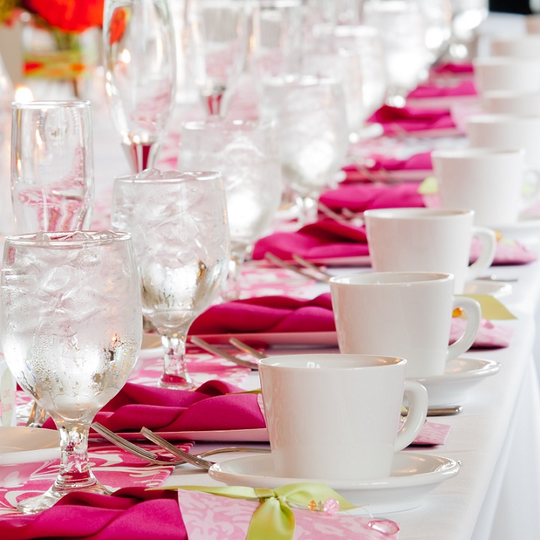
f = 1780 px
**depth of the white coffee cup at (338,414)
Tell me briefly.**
105.3cm from the camera.

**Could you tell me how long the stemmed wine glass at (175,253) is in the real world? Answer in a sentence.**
It measures roughly 15.8cm.

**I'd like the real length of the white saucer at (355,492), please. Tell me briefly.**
Estimated 14.1cm.

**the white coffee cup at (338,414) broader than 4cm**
Yes.

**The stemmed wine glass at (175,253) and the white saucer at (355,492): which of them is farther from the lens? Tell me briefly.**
Looks like the stemmed wine glass.

